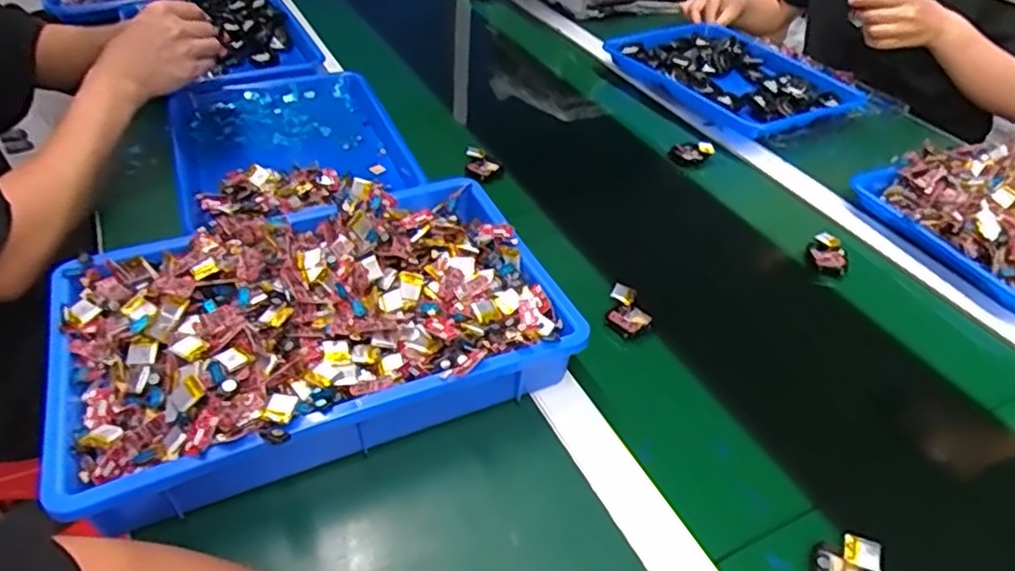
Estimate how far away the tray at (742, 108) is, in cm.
100.6
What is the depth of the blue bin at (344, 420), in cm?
54.2
